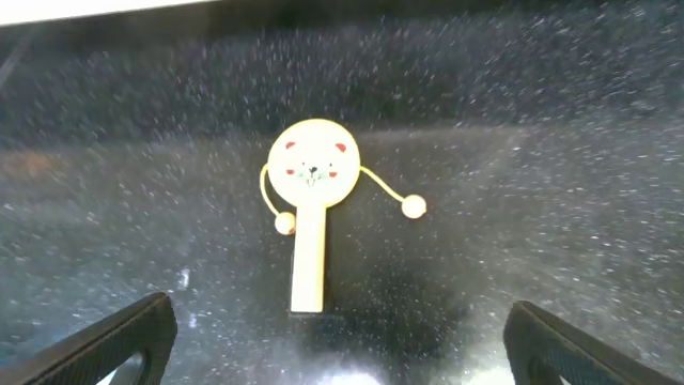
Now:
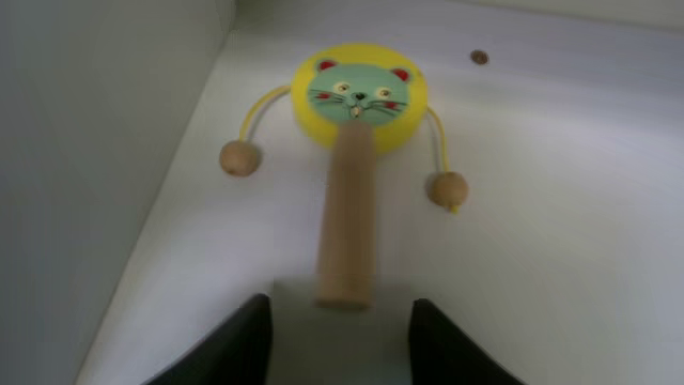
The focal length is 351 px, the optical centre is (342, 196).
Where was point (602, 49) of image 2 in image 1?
out of view
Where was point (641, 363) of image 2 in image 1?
out of view
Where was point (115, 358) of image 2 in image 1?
out of view
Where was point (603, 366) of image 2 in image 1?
out of view
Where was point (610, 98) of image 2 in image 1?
out of view
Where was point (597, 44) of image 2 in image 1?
out of view
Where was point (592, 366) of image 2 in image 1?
out of view
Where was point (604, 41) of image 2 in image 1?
out of view
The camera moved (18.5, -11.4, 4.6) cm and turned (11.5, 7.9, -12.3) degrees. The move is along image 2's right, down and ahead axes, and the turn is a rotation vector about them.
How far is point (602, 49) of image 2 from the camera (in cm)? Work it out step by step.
Same point in image 1: out of view, so can't triangulate
Depth: about 19.5 cm
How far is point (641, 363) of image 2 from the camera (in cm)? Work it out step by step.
Same point in image 1: out of view, so can't triangulate
Depth: about 12.3 cm
